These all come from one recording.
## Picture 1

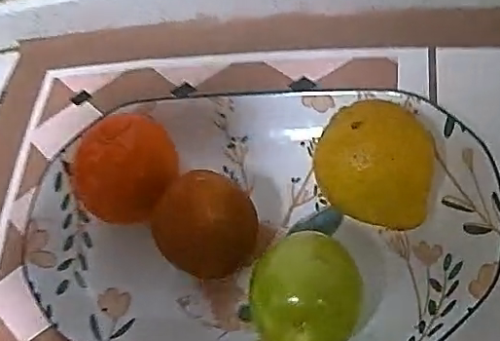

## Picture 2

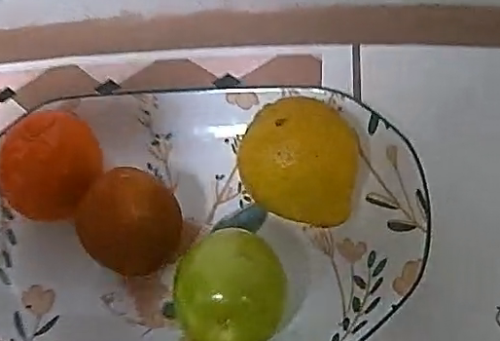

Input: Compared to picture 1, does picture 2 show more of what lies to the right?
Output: Yes.
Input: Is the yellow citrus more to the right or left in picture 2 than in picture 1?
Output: Left.
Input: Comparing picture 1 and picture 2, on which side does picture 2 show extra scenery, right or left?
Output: Right.
